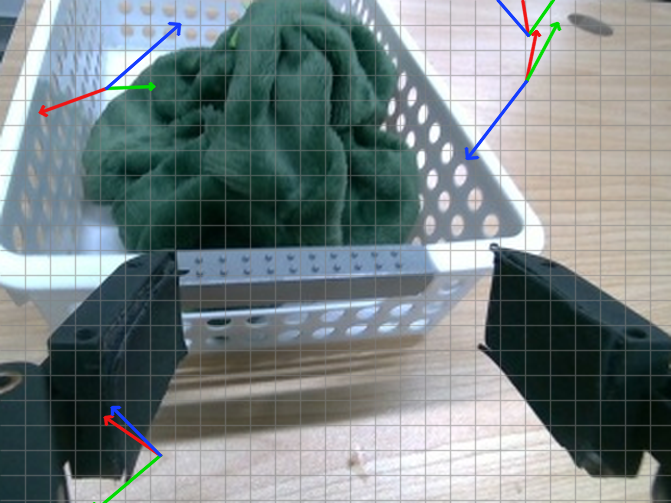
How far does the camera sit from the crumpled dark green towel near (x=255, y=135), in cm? 15
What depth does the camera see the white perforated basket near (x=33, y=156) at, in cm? 15
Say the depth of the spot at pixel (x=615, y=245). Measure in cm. 29
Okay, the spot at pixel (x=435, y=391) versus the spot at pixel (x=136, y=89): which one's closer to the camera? spot at pixel (x=435, y=391)
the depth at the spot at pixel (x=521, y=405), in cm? 21
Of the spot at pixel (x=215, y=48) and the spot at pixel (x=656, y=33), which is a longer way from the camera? spot at pixel (x=656, y=33)
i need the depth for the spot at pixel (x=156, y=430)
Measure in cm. 16
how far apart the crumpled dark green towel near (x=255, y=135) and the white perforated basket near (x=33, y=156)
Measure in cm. 8
